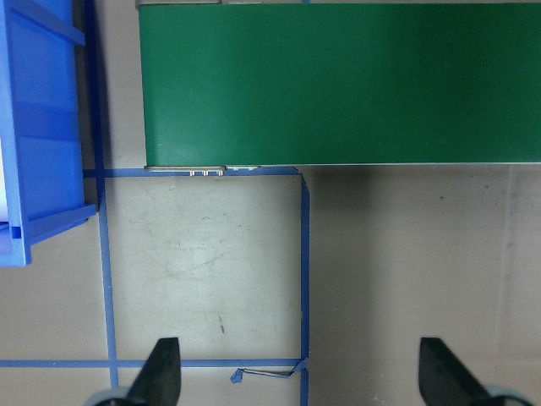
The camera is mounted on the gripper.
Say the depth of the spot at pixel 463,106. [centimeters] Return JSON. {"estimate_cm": 38.2}
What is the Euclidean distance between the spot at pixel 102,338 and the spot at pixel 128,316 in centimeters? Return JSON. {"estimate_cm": 4.4}
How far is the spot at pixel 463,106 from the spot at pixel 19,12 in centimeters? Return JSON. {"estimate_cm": 40.7}
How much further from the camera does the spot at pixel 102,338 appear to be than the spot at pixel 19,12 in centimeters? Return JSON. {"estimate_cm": 16.4}
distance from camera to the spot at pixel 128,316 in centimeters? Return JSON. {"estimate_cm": 48.4}
